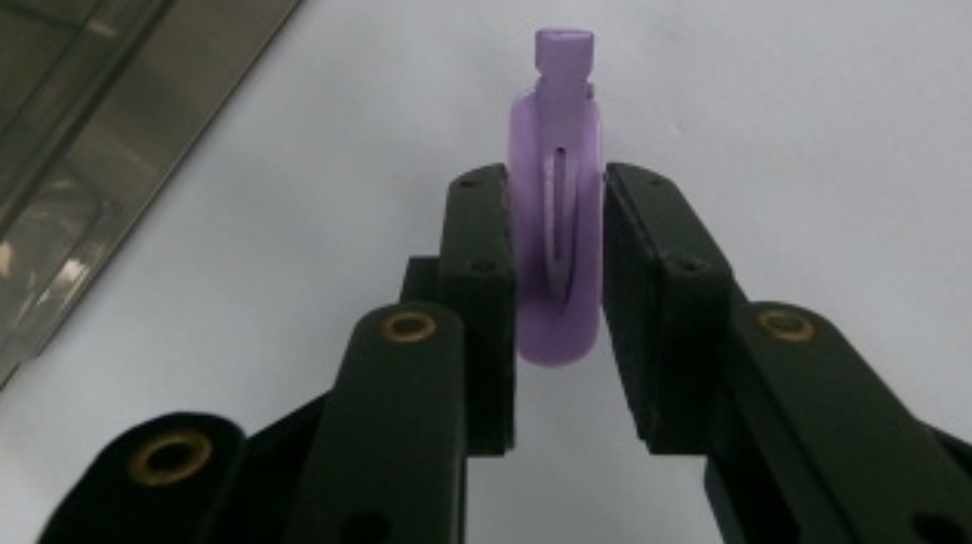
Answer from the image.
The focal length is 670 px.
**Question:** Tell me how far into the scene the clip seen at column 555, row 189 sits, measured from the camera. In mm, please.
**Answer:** 98 mm

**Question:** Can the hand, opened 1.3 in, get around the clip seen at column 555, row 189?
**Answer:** yes

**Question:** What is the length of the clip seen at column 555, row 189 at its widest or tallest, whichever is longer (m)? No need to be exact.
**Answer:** 0.05 m

